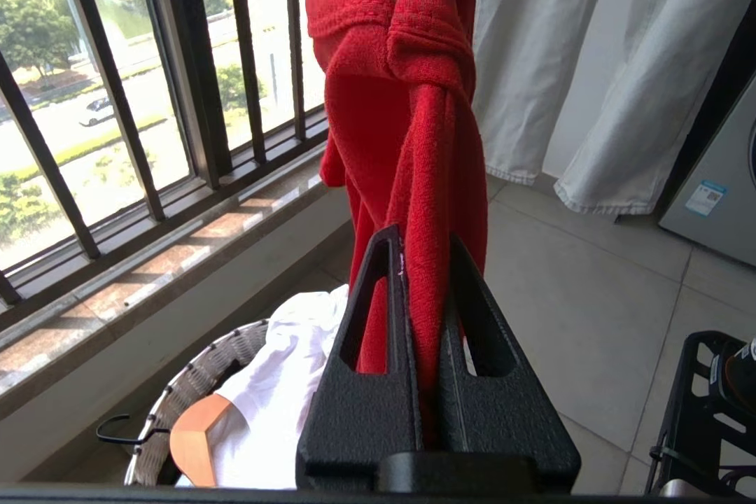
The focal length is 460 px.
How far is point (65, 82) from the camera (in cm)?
64.2
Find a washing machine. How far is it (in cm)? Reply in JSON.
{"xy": [745, 208], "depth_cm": 122.8}
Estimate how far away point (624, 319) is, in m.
1.18
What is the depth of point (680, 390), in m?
0.50
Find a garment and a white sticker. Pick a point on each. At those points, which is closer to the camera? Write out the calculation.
Garment: pixel (253, 438), depth ~ 57.5 cm
White sticker: pixel (707, 194), depth ~ 127.2 cm
Comparison: 57.5 < 127.2
Closer to the camera: garment
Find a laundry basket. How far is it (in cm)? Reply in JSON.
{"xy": [228, 354], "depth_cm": 66.9}
